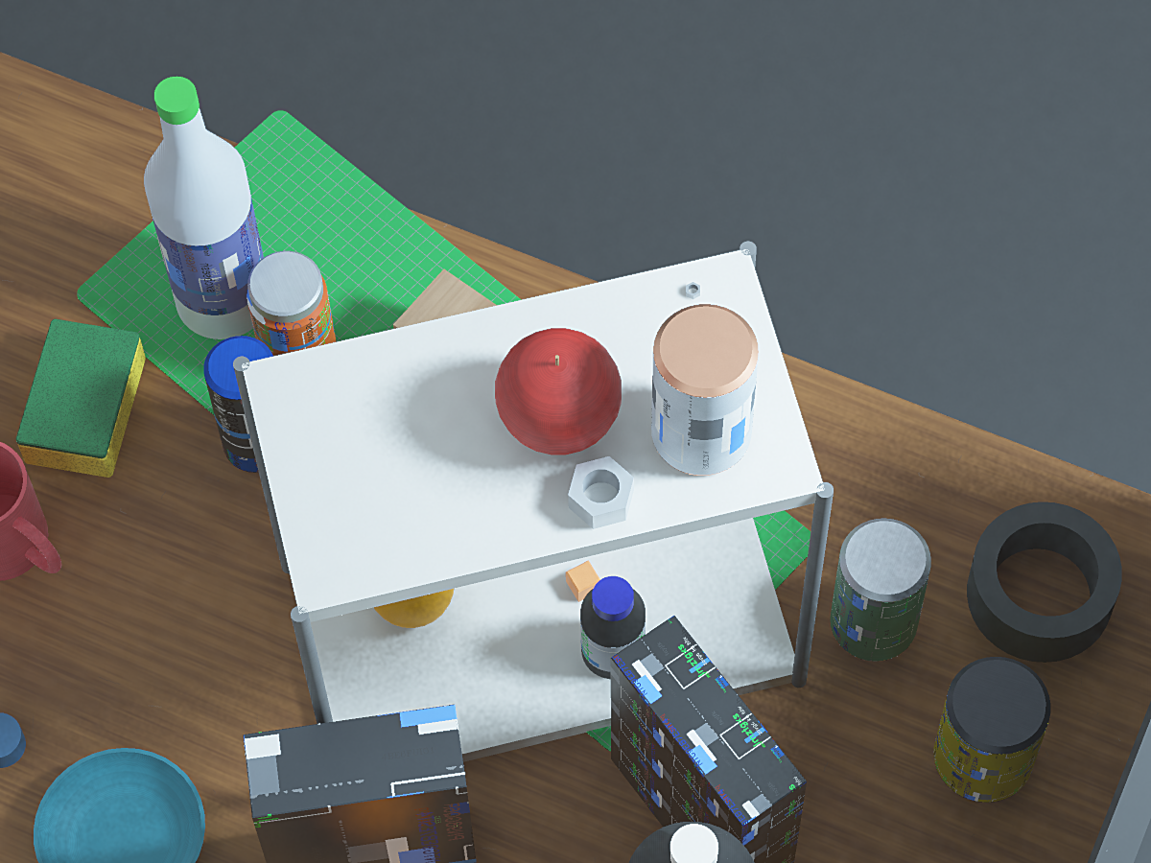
- If you measured from the camera, would the surface at (x=1016, y=175) or the can seen at (x=703, y=388) be closer?
= can seen at (x=703, y=388)
- i need the depth for the block seen at (x=581, y=579)
(in m)
= 2.36
- Could you estimate how far the sponge seen at (x=81, y=398) is from the camera? (in m)
= 2.43
- Please tell me the depth of the surface at (x=957, y=615) as seen from the camera. (in m)
= 2.38
- Let me check the distance from the can seen at (x=703, y=388) to the block seen at (x=581, y=579). (in m)
= 0.43
- The surface at (x=94, y=339) — depth? (in m)
= 2.45
- the surface at (x=295, y=259) further than 5.8 m from cam
True or false?
= False.
